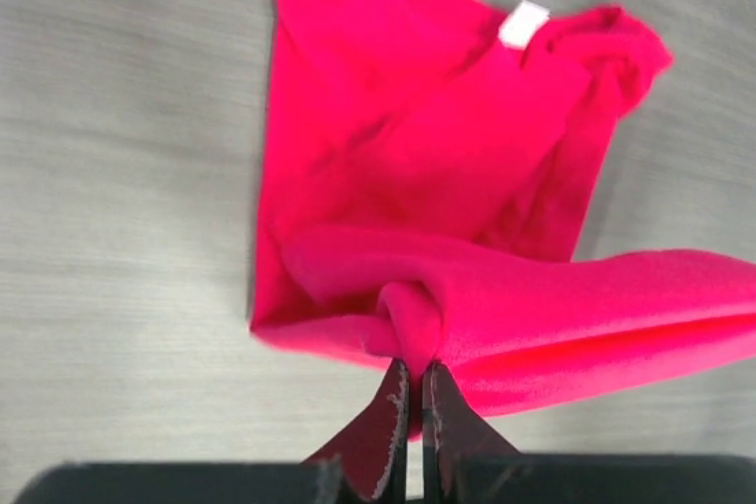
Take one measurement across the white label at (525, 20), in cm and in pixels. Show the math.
Physical size ≈ 2.7 cm
Edges: (506, 45), (537, 6)
Size in pixels = √((537 - 506)² + (45 - 6)²) = 50 px
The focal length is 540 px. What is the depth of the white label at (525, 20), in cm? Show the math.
Distance = focal length × physical size / size in pixels = 540 × 2.7 / 50 = 29.2 cm
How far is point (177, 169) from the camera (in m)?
0.267
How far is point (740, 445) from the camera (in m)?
0.594
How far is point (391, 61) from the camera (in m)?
0.285
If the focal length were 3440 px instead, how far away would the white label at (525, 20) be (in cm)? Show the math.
Distance = focal length × physical size / size in pixels = 3440 × 2.7 / 50 = 185.8 cm
